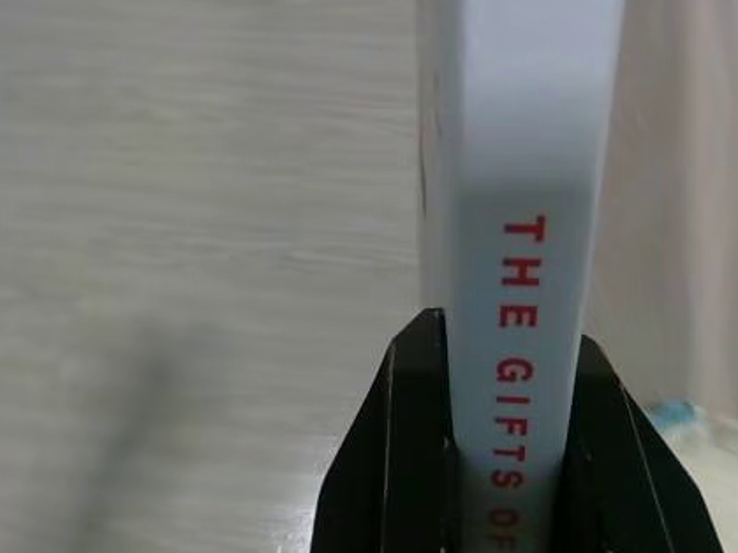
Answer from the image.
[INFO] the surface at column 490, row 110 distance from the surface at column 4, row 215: 0.933 meters
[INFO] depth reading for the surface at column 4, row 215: 0.877 meters
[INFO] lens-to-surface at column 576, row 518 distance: 0.070 meters
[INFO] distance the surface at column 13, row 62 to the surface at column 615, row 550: 1.021 meters
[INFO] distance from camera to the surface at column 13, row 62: 0.922 meters
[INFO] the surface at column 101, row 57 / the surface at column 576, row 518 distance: 0.963 meters
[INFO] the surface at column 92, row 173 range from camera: 0.878 meters
